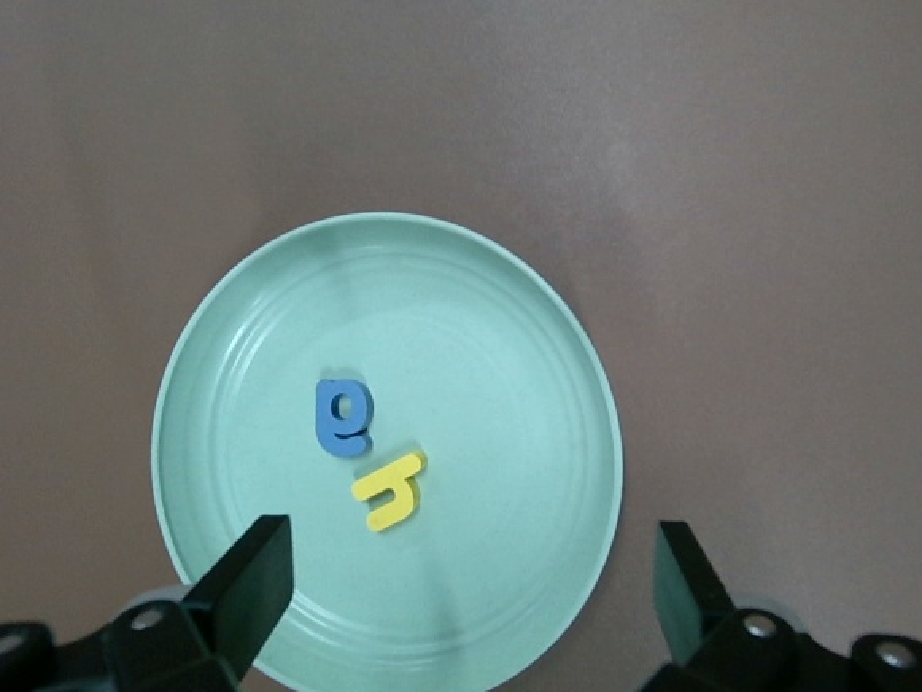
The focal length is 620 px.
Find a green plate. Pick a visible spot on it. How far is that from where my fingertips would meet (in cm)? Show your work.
Where the fingertips would meet: at (474, 550), depth ≈ 16.4 cm
Green plate: at (477, 248), depth ≈ 25.0 cm
Forward = object depth − fingertip depth = 25.0 − 16.4 = 8.6 cm
Right of the fingertips ≈ -0.4 cm
Down from the fingertips ≈ -9.0 cm
Total distance = √(forward² + right² + down²) = √(8.6² + (-0.4)² + (-9.0)²) = 12.5 cm
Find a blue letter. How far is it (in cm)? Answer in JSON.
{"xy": [339, 419], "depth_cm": 26.6}
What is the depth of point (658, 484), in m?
0.256
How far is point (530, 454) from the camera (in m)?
0.259
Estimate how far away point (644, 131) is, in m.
0.263
